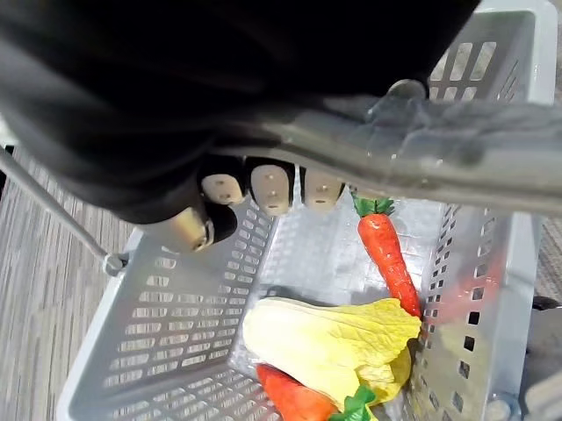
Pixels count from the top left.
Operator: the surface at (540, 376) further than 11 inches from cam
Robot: no
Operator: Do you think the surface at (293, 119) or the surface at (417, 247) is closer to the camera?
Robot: the surface at (293, 119)
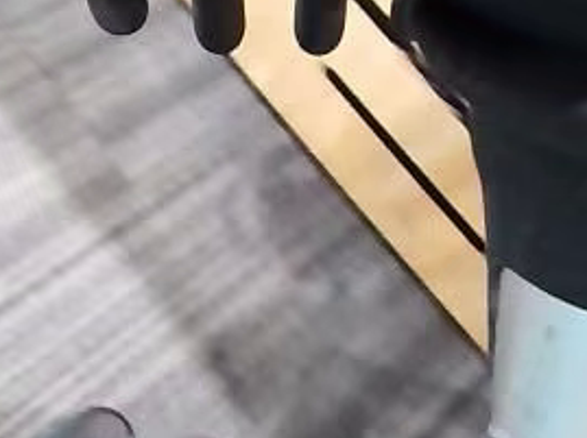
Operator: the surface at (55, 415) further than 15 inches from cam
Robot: yes
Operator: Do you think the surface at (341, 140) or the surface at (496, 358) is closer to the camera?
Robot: the surface at (496, 358)
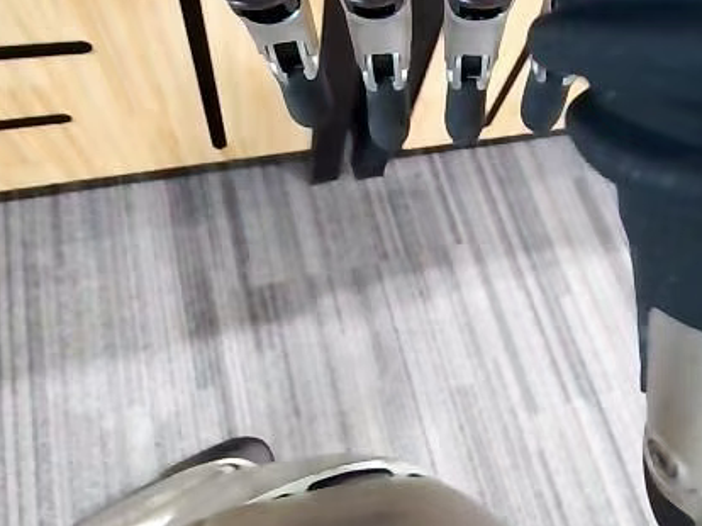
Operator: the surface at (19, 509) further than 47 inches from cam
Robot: no
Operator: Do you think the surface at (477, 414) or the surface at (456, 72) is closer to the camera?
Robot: the surface at (456, 72)
